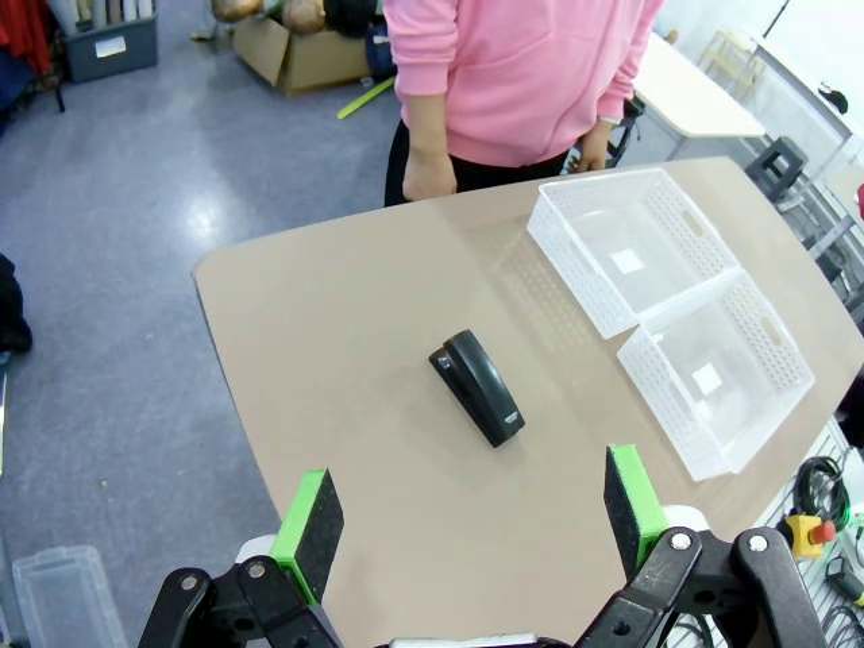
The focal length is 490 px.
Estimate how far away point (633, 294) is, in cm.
65.4
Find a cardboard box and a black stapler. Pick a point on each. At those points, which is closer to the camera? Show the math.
Cardboard box: at (292, 61), depth: about 189.5 cm
Black stapler: at (461, 361), depth: about 47.0 cm
Compare the depths: 47.0 < 189.5
Closer: black stapler
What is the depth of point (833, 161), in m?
2.71
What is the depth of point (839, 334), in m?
0.80
